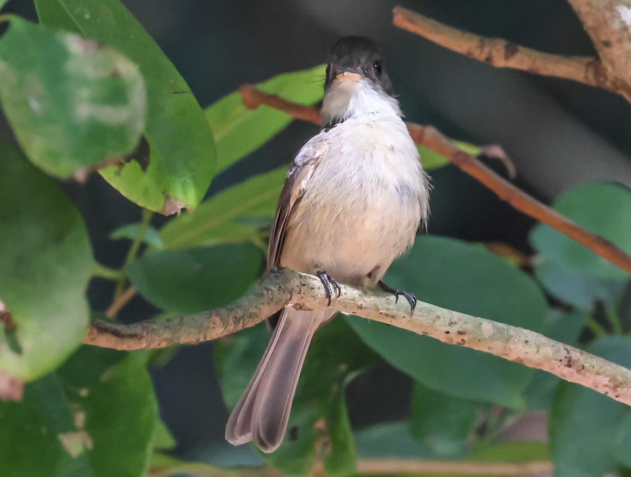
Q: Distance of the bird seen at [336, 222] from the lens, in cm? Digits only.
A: 32.4
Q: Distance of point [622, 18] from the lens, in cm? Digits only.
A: 29.3
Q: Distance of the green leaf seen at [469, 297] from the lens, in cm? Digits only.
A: 33.8
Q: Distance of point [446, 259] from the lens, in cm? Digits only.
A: 34.6
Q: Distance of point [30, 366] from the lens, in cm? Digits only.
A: 20.1
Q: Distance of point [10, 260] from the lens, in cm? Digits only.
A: 20.7
